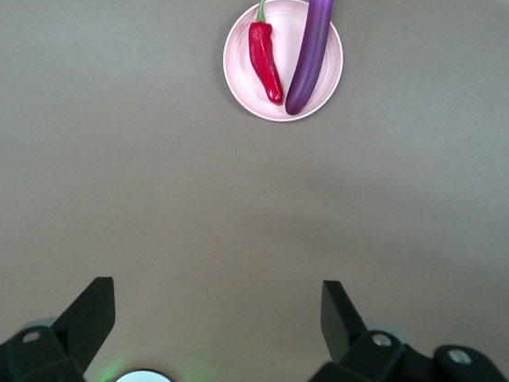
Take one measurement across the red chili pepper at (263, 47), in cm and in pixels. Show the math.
Physical span: about 14.7 cm
Endpoints: (259, 3), (268, 96)
Span in the image = sqrt((268 - 259)^2 + (96 - 3)^2) = 93 px
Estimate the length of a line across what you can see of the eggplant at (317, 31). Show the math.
Physical span: about 3.6 cm
Endpoints: (304, 29), (327, 34)
Span in the image = sqrt((327 - 304)^2 + (34 - 29)^2) = 24 px
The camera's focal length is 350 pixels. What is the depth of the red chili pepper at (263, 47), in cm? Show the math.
Depth = focal length * physical span / span in the image = 350 * 14.7 / 93 = 55.3 cm
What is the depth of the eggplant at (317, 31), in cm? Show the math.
Depth = focal length * physical span / span in the image = 350 * 3.6 / 24 = 52.5 cm
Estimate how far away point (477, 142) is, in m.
0.635
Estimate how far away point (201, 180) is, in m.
0.638
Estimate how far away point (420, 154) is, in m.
0.637
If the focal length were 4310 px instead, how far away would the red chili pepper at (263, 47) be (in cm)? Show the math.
Depth = focal length * physical span / span in the image = 4310 * 14.7 / 93 = 681.3 cm
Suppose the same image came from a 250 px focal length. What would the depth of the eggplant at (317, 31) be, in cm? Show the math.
Depth = focal length * physical span / span in the image = 250 * 3.6 / 24 = 37.5 cm
